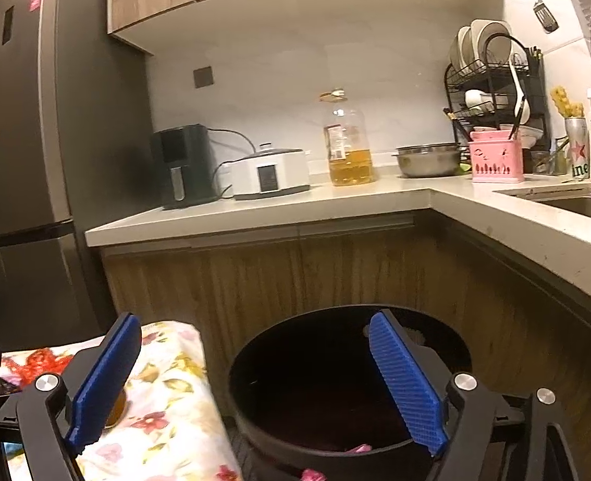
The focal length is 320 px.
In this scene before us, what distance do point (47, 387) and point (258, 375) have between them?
28.1 centimetres

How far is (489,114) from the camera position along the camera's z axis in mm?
911

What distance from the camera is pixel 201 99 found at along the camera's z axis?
1.262 metres

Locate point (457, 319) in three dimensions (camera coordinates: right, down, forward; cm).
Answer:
(37.2, 17.8, 65.3)

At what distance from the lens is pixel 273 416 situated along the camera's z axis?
0.333 meters

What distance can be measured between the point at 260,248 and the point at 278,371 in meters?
0.490

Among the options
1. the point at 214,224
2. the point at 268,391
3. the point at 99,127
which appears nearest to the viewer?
the point at 268,391

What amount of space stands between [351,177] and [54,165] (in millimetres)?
941

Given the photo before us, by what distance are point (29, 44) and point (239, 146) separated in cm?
92.1

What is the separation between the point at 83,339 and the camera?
79.1cm

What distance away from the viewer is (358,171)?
3.505 feet

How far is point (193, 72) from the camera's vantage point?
1.236 metres

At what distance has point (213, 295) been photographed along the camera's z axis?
2.803 ft

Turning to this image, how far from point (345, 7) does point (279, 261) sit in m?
1.065

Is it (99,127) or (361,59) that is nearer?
(99,127)

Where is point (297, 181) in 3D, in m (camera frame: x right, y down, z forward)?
(0.009, -0.191, 1.045)

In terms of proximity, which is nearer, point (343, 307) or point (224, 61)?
point (343, 307)

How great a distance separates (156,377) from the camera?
380mm

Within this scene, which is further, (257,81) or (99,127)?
(257,81)

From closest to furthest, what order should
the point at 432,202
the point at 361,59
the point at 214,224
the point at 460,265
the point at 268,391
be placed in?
the point at 268,391 < the point at 460,265 < the point at 432,202 < the point at 214,224 < the point at 361,59

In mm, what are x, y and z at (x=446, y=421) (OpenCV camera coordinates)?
(41, 46, 68)

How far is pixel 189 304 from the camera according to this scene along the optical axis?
86.9 centimetres

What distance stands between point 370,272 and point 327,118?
1.873ft
